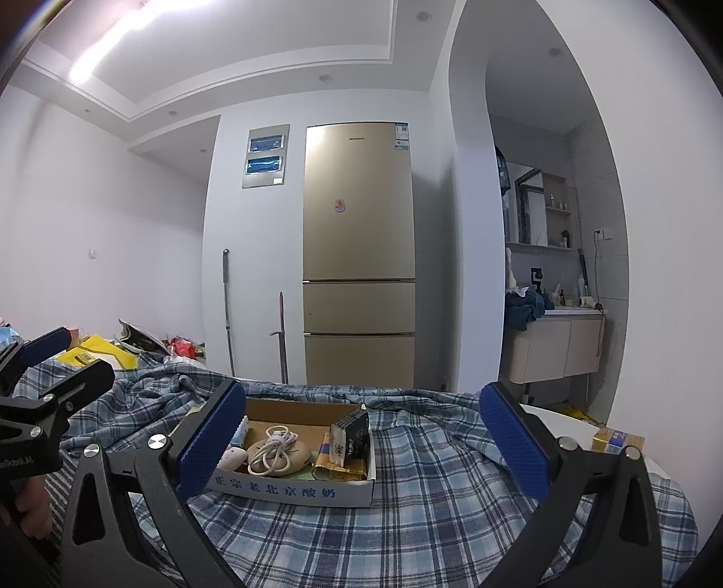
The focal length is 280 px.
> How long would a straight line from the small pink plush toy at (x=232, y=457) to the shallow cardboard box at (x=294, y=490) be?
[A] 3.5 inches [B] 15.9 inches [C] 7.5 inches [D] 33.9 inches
A
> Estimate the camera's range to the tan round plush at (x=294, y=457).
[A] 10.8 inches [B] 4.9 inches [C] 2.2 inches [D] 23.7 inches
A
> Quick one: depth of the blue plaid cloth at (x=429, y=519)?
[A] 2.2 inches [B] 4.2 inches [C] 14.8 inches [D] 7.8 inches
D
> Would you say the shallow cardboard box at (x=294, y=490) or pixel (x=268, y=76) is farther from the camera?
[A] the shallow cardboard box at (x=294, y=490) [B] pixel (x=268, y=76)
B
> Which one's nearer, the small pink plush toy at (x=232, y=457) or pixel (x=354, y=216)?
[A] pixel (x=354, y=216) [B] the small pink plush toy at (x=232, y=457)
B
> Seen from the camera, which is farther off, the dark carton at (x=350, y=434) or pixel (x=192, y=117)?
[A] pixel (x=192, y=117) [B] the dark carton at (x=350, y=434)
A
